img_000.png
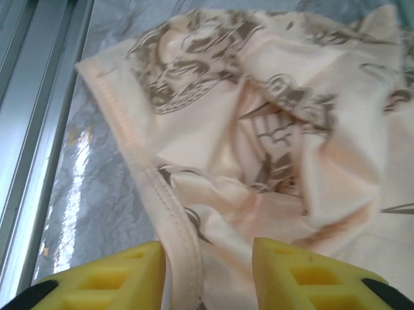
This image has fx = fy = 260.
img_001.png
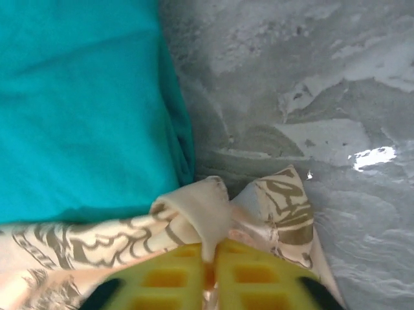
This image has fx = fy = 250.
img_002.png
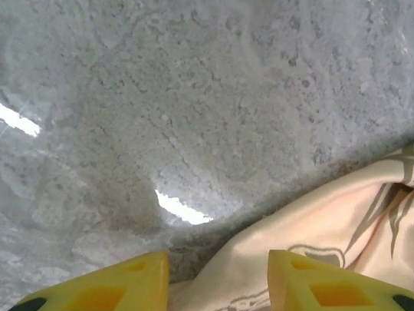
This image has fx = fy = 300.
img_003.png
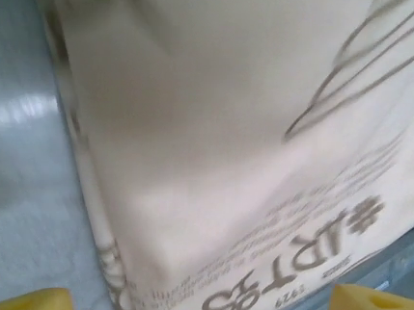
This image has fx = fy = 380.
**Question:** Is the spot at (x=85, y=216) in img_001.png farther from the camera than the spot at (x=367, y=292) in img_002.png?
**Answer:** yes

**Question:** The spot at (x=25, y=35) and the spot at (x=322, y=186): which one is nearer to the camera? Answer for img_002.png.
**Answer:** the spot at (x=25, y=35)

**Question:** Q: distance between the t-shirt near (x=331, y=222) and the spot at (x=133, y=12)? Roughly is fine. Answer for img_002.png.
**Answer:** 97 mm

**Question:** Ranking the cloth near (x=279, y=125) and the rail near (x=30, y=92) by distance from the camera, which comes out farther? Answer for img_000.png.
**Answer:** the rail

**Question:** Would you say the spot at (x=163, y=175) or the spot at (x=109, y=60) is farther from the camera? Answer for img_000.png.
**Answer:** the spot at (x=109, y=60)

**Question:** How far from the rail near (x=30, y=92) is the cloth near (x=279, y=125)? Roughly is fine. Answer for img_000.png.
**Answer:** 173 mm

